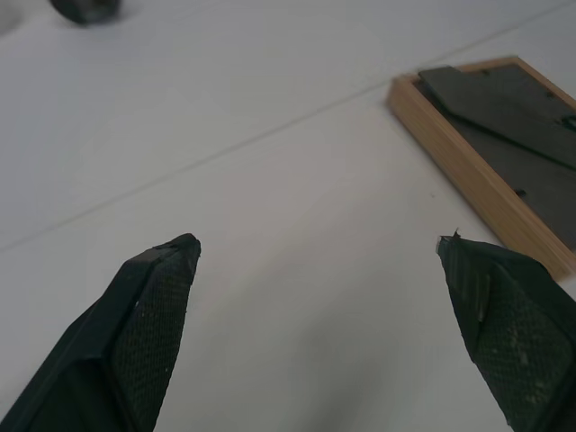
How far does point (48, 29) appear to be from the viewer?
270mm

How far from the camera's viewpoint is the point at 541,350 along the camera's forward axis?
61 millimetres

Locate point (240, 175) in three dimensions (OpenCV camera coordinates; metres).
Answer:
(-0.029, -0.026, 0.216)

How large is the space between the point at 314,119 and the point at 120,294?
0.683 ft

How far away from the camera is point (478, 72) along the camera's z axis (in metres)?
0.262

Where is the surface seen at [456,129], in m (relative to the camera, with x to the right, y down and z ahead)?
(0.106, -0.056, 0.222)

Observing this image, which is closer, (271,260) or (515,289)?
(515,289)

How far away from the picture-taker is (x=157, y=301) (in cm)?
7.3

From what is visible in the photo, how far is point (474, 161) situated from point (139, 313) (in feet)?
0.666

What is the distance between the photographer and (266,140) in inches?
9.19

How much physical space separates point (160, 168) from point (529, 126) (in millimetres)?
235

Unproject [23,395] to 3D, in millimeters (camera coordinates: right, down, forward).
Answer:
(-41, 27, 54)

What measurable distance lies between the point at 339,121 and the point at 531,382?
214 millimetres

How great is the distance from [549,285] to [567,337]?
0.043 feet

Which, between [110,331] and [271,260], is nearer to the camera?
[110,331]

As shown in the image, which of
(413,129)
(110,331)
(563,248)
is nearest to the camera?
(110,331)

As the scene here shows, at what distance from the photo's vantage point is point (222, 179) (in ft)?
0.697

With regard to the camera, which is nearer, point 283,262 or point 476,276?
point 476,276

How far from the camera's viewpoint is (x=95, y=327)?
6.0 cm

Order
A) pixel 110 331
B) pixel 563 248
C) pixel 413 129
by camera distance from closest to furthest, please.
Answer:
pixel 110 331 → pixel 563 248 → pixel 413 129

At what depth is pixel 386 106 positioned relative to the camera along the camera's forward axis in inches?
10.55

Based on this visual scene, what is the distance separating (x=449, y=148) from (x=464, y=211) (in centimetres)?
4.3

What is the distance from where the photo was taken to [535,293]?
0.212 feet
